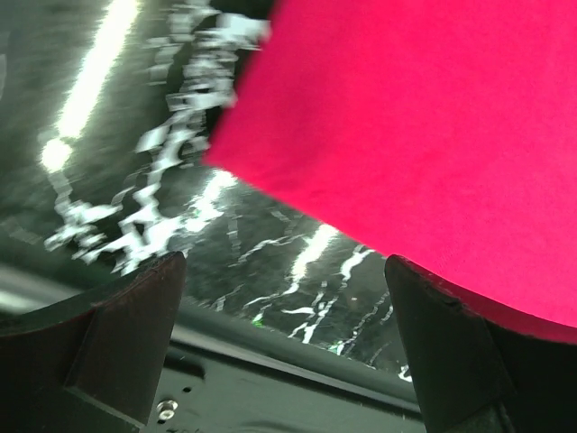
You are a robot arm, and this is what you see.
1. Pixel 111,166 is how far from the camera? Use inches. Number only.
7.0
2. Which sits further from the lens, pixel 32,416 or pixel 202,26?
pixel 202,26
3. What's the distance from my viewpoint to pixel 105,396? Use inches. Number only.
3.4
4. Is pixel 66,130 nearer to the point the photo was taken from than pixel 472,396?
No
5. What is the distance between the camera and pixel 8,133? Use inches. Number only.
6.3
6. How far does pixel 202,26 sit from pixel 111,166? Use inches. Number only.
3.2
